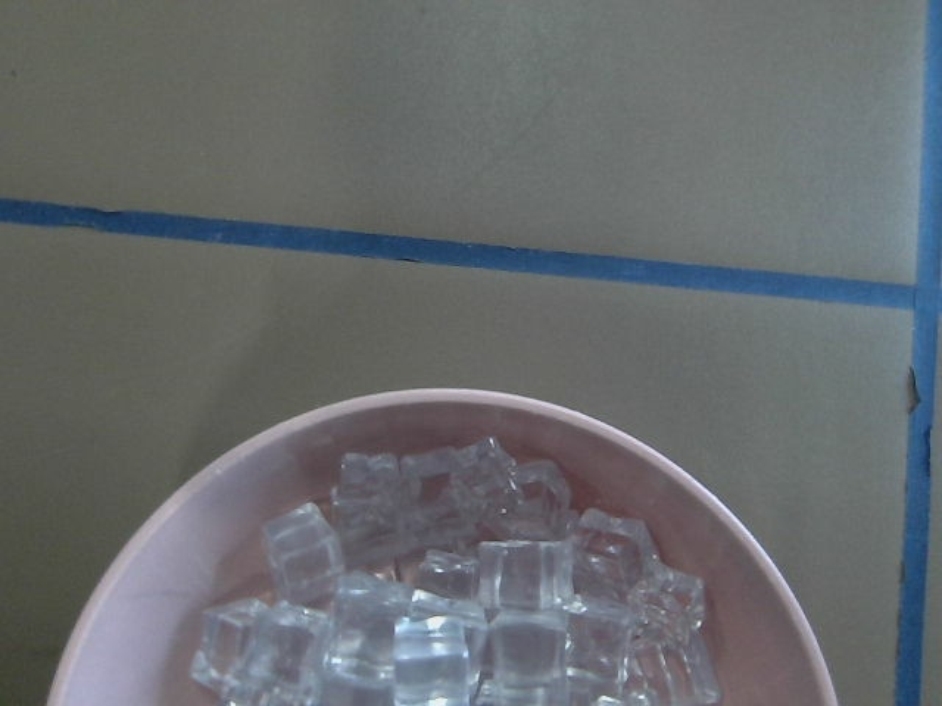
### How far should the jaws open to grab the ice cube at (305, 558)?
0.9in

